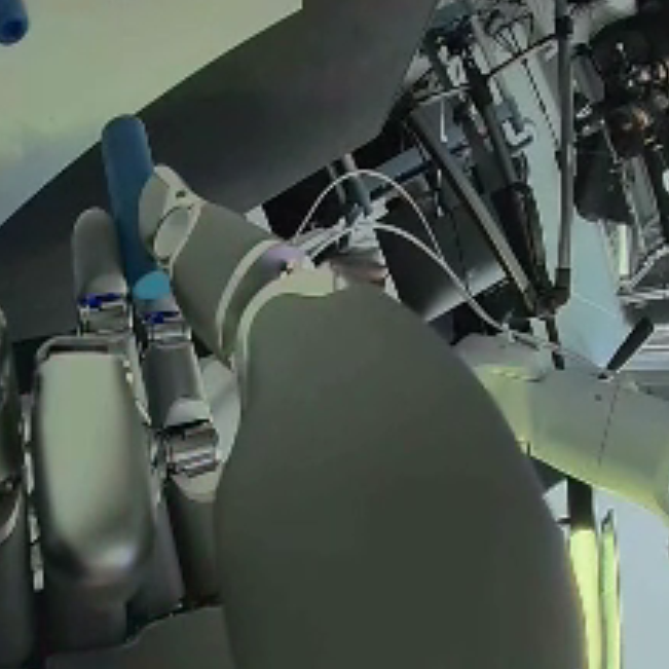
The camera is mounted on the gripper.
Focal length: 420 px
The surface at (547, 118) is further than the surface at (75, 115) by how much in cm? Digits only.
245.5
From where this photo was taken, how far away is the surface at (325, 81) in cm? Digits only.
35.9
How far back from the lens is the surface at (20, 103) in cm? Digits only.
14.6
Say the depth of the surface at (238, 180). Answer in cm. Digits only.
46.9
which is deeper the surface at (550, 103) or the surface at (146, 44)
surface at (550, 103)
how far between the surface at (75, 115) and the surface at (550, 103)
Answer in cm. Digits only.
318.9
